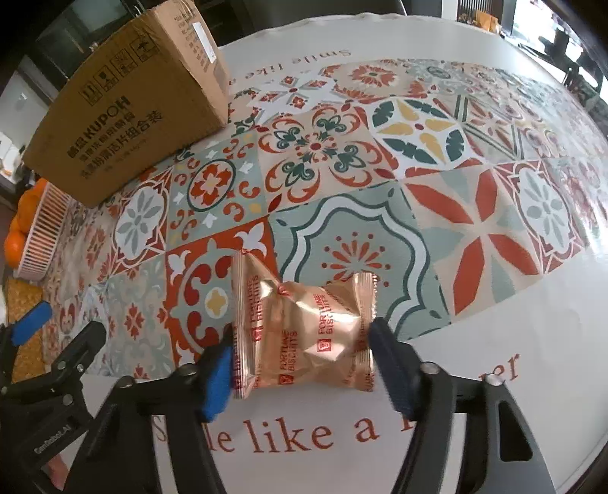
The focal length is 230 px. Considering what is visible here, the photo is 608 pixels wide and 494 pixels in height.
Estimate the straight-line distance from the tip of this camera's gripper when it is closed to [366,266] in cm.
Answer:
4.8

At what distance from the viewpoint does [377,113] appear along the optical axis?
170 millimetres

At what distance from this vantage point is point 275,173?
167mm

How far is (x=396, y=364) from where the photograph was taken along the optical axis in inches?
2.98

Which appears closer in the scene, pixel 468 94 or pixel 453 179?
pixel 453 179

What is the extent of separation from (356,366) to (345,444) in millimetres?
57

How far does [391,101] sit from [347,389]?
0.24 meters

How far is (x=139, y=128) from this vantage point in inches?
5.97

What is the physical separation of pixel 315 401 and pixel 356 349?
1.77 inches

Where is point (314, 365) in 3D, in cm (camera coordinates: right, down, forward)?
(0.3, 4.8, 10.0)

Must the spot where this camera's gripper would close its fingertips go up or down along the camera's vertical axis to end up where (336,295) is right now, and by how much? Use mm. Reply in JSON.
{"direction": "up", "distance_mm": 20}

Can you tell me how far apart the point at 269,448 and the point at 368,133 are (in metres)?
0.24

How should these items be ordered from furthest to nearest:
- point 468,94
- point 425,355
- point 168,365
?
point 468,94
point 168,365
point 425,355

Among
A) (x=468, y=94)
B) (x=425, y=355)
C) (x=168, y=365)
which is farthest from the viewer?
(x=468, y=94)

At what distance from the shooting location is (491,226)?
12.5 cm

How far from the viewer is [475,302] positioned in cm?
11.5

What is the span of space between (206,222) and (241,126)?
106mm

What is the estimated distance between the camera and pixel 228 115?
20.6 cm

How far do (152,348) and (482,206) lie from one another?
0.885 feet

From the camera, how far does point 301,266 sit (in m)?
0.14

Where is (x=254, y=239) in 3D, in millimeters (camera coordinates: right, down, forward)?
(-36, -15, 154)

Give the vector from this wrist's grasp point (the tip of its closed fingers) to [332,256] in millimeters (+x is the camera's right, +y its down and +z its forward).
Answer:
(14, -40, 11)

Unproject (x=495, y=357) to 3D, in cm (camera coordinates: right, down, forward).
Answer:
(11.7, 6.0, 10.2)

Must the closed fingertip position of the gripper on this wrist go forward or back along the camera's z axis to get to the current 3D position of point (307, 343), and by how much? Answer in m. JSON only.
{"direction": "back", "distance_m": 0.030}

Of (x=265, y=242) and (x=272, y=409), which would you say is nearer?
(x=272, y=409)

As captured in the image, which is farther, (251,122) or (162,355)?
(251,122)

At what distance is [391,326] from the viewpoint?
122mm
